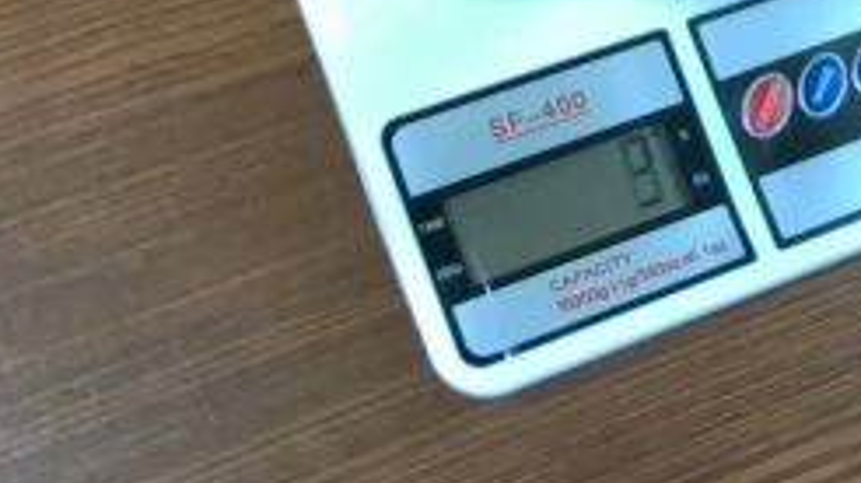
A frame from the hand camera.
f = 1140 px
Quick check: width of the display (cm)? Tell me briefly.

2.0 cm wide.

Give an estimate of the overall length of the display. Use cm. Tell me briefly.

Roughly 5.1 cm.

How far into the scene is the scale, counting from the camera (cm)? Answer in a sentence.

I'd estimate 25.2 cm.

